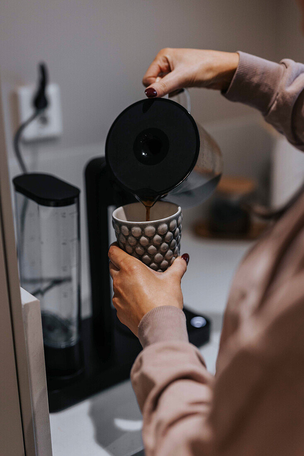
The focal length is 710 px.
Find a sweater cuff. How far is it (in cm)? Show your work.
Position in the image: (255, 82)
Edge pixels: (247, 104), (263, 58)
Apparent size = sqrt((263 - 247)^2 + (104 - 58)^2) = 49 px
Actual size: about 7.0 cm
Distance = focal length * actual size / apparent size = 710 * 7.0 / 49 = 101.4 cm
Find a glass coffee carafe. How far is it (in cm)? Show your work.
Position in the image: (163, 153)
Edge pixels: (117, 117), (213, 190)
Apparent size = sqrt((213 - 117)^2 + (190 - 117)^2) = 121 px
Actual size: about 14.7 cm
Distance = focal length * actual size / apparent size = 710 * 14.7 / 121 = 86.3 cm
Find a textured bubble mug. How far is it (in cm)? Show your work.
Position in the image: (149, 233)
Edge pixels: (115, 210), (178, 252)
Apparent size = sqrt((178 - 115)^2 + (252 - 210)^2) = 76 px
Actual size: about 9.2 cm
Distance = focal length * actual size / apparent size = 710 * 9.2 / 76 = 85.9 cm
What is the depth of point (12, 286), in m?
0.781
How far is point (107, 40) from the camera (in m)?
1.392
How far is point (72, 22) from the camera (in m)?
1.332
